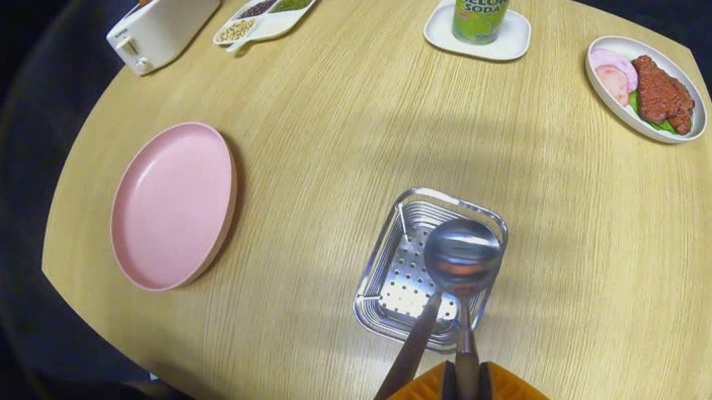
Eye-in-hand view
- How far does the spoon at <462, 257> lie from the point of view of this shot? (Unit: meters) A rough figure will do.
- The camera is 0.16 meters from the spoon at <462, 257>.
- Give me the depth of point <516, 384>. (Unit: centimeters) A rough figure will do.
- About 10 centimeters from the camera.
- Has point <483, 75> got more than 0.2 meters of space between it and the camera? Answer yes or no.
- Yes.
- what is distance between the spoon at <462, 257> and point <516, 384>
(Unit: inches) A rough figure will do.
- Around 3 inches, point to point.
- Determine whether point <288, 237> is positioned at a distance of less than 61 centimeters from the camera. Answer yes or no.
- Yes.
